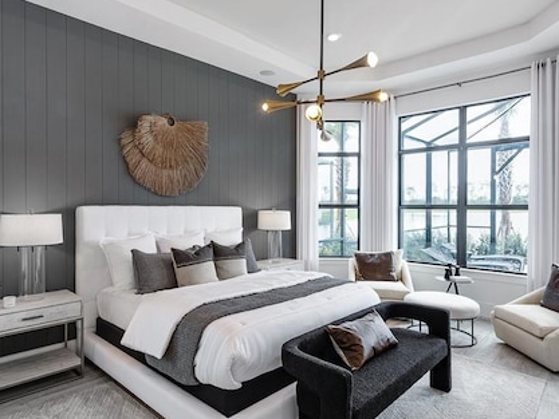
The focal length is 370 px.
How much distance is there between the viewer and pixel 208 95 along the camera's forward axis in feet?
15.4

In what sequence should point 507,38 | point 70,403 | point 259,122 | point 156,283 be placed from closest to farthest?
1. point 70,403
2. point 156,283
3. point 507,38
4. point 259,122

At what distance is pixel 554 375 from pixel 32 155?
4923mm

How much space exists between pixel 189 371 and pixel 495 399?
2358 millimetres

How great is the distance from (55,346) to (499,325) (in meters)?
4.39

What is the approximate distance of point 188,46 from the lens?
402 cm

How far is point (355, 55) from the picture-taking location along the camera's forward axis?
500cm

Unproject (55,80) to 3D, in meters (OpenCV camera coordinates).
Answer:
(-2.08, -1.19, 3.21)

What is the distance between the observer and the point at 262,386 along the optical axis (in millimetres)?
2314

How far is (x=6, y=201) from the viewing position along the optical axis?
9.46 ft

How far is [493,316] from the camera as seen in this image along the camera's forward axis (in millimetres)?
4267

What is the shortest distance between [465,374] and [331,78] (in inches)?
154

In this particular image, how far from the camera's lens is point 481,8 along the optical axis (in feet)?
13.1

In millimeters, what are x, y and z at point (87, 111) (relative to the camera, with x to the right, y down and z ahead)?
(-1896, -965, 3461)

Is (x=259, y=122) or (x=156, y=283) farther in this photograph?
(x=259, y=122)

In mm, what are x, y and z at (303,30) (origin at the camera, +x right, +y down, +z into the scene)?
(236, -1985, 4229)

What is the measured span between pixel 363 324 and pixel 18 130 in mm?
3209

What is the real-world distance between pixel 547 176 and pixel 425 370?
130 inches

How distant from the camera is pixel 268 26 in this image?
13.5 ft

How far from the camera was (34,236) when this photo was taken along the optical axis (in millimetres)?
2668

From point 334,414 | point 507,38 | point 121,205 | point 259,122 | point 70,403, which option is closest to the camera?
point 334,414

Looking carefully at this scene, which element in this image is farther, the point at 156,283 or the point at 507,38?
the point at 507,38
